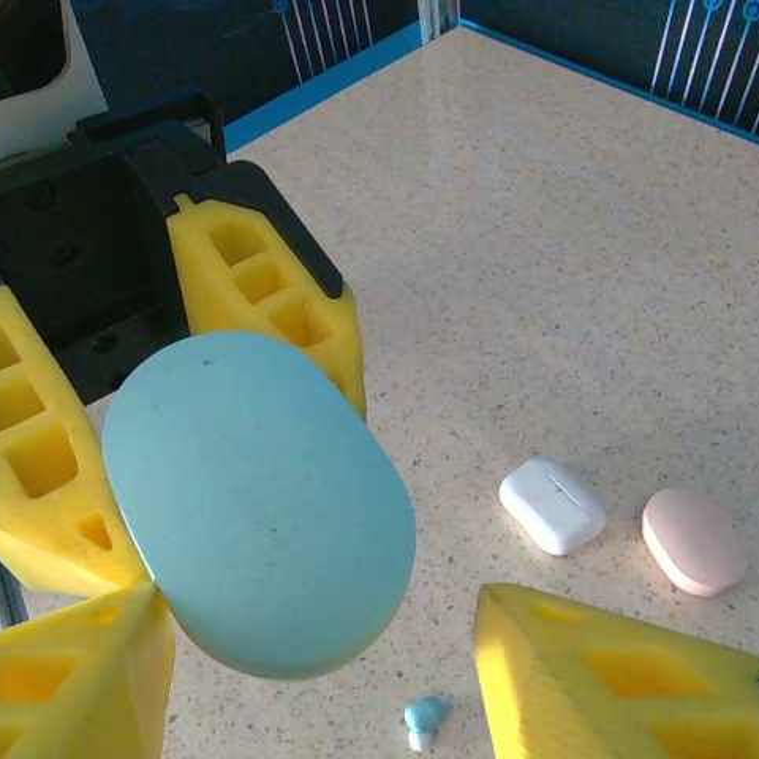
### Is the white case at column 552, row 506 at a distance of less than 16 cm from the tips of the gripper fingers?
No

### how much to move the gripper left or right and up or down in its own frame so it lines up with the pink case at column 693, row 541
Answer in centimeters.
20.3 cm right, 15.2 cm down

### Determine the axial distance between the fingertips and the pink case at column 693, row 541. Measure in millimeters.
About 195 mm

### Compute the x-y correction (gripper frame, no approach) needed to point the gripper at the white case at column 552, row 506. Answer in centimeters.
13.8 cm right, 15.5 cm down

